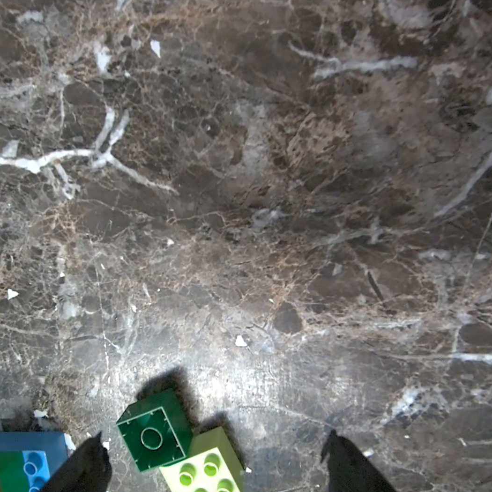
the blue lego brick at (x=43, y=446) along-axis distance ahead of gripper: 7.1 centimeters
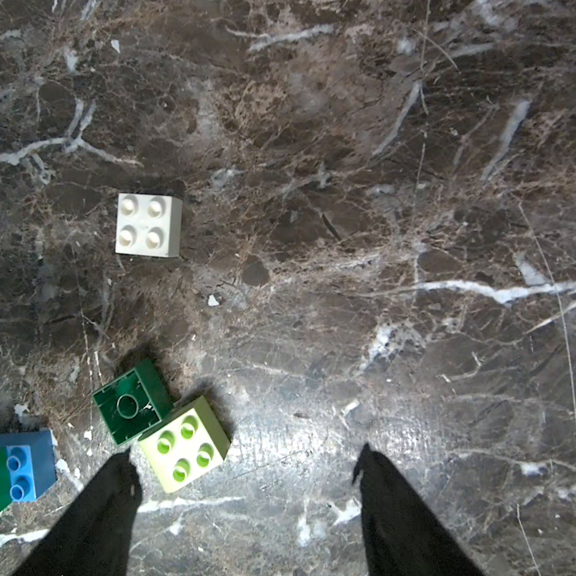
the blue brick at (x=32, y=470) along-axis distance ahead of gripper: 8.8 centimeters
